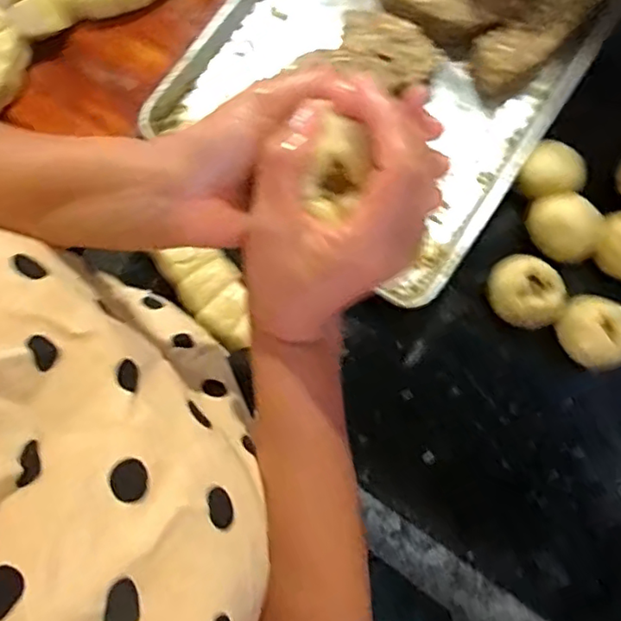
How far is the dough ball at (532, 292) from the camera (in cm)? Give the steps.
Edges: (485, 291), (567, 291)
Physical span ≈ 9.2 cm
Apparent span = 567 - 485 = 82 px
Focal length ≈ 580 px
Distance from the camera = focal length × physical span / apparent span = 580 × 9.2 / 82 = 65.1 cm
